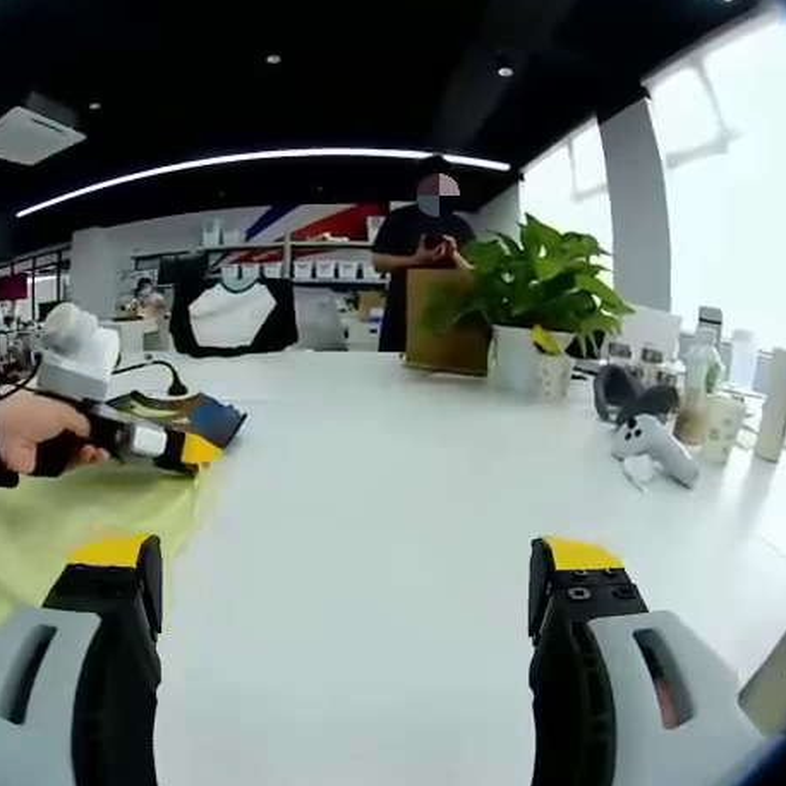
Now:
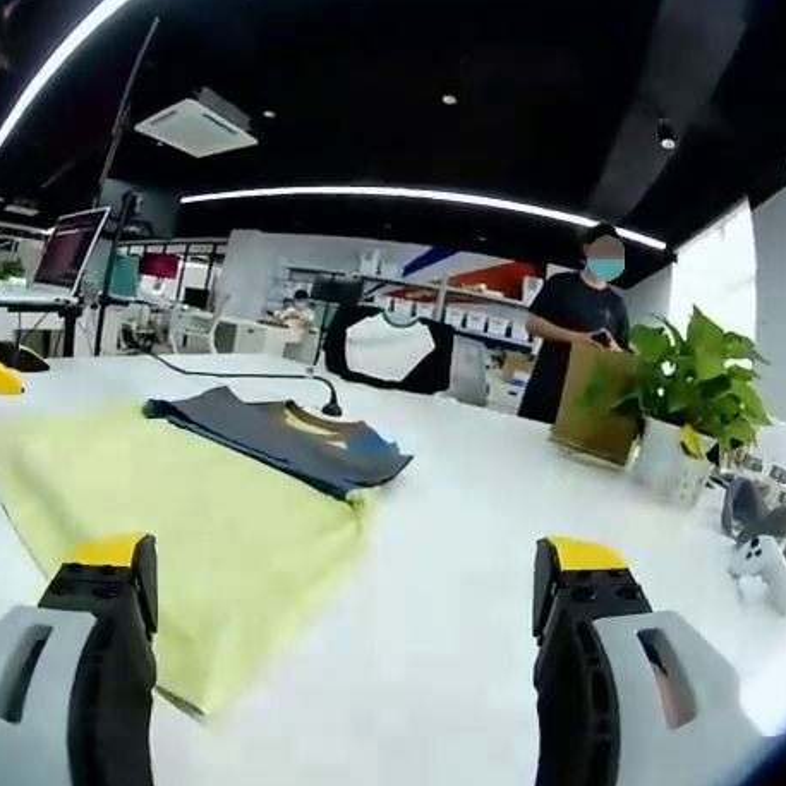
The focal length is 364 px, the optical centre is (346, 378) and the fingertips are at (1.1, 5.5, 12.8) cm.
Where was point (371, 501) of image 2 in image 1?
[216, 466]
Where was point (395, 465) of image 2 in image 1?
[232, 426]
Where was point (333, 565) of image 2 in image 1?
[181, 533]
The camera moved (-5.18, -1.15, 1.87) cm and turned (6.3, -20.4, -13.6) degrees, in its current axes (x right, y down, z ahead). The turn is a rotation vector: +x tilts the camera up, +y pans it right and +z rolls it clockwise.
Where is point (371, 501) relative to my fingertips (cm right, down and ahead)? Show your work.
Same point in image 1: (216, 466)
Lens distortion: too large to triangulate
Depth ≈ 31.3 cm
Right of the camera ≈ 2.2 cm
Down from the camera ≈ 11.2 cm
Offset = (right, down, depth) - fingertips = (2.2, 11.2, 31.3) - (1.1, 5.5, 12.8) = (1.1, 5.7, 18.5) cm
Between the fingers? no
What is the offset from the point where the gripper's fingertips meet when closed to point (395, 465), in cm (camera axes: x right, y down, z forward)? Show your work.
Same point in image 1: (232, 426)
Lens distortion: too large to triangulate
Depth ≈ 38.6 cm
Right of the camera ≈ 5.3 cm
Down from the camera ≈ 9.6 cm
Offset = (right, down, depth) - fingertips = (5.3, 9.6, 38.6) - (1.1, 5.5, 12.8) = (4.2, 4.1, 25.8) cm
Between the fingers? no
